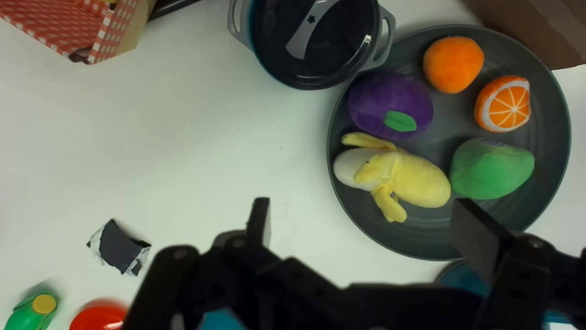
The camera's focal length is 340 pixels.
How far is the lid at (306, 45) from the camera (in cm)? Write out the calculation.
True span ≈ 10.8 cm
Opposite edges: (251, 45), (374, 45)
Span in the image = 374 − 251 = 123 px
Distance from the camera = focal length × true span / span in the image = 340 × 10.8 / 123 = 29.9 cm
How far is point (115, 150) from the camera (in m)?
0.41
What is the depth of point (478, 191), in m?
0.34
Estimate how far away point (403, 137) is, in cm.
33.1
